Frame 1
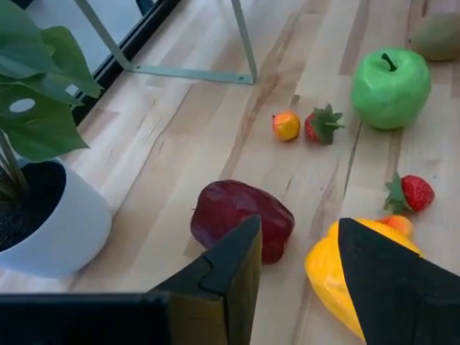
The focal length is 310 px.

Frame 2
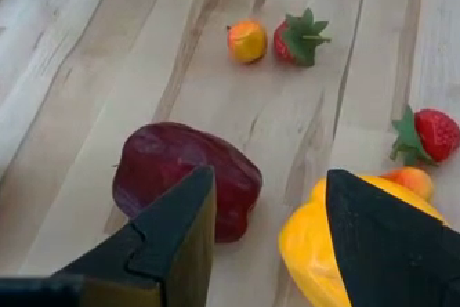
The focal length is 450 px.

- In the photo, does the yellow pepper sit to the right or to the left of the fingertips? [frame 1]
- right
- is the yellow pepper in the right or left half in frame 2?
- right
